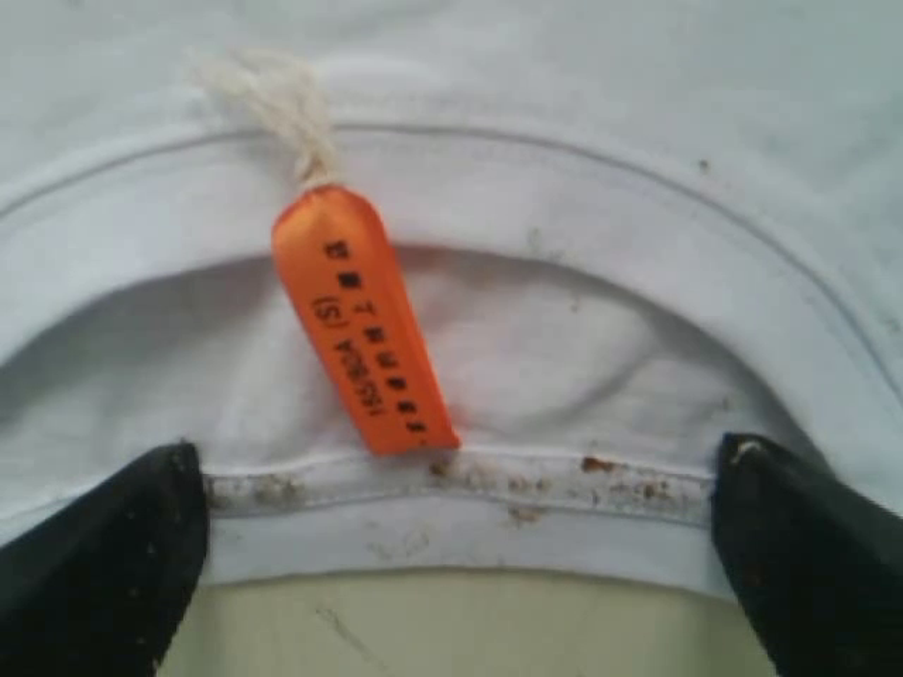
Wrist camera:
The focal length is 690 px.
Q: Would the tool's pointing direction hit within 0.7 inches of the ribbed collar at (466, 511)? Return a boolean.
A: true
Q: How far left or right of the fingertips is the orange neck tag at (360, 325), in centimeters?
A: left: 1.4
